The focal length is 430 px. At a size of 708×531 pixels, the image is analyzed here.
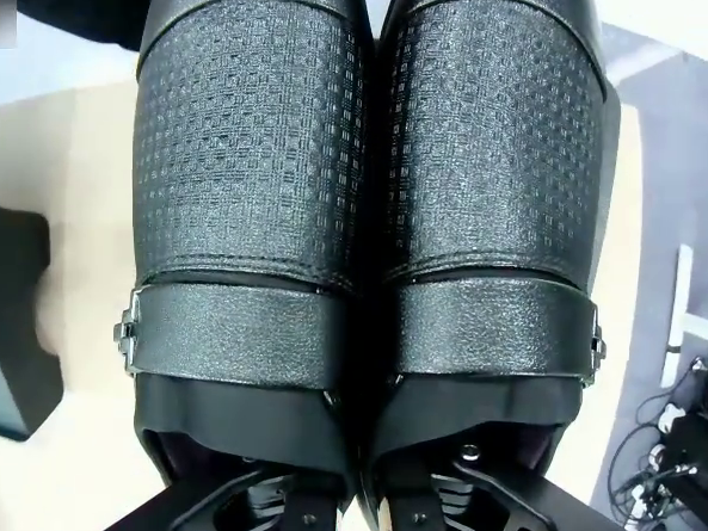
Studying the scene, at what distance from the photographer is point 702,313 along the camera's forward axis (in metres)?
1.181

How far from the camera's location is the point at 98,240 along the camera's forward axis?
0.308 meters

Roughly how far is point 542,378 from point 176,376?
0.281ft

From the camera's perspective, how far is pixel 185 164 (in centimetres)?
9.9

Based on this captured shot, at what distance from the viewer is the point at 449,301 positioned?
0.095 m

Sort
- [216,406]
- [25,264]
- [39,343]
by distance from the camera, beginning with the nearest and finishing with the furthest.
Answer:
1. [216,406]
2. [25,264]
3. [39,343]

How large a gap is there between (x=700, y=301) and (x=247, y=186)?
1.652 metres

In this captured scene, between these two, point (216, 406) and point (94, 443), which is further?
point (94, 443)

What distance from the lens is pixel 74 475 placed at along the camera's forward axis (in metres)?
0.327

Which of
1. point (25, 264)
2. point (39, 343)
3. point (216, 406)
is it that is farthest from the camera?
point (39, 343)

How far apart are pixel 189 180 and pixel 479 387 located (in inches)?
3.28

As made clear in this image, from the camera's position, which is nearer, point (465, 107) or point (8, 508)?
point (465, 107)

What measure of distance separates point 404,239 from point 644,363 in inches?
58.74

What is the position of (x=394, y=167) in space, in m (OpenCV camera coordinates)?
(0.010, -0.025, 0.108)

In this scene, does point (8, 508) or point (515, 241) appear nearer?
point (515, 241)

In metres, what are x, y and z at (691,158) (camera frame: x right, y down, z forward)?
(1.149, -0.369, 1.117)

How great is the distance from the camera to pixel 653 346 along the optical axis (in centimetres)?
119.0

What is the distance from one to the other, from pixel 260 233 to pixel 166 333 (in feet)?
0.110

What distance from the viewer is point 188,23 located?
0.096 meters

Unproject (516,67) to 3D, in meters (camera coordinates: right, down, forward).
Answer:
(0.040, -0.049, 0.094)

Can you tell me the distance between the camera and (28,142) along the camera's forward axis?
0.986 feet

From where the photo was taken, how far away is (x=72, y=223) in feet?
1.007

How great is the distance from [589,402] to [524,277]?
30.4cm
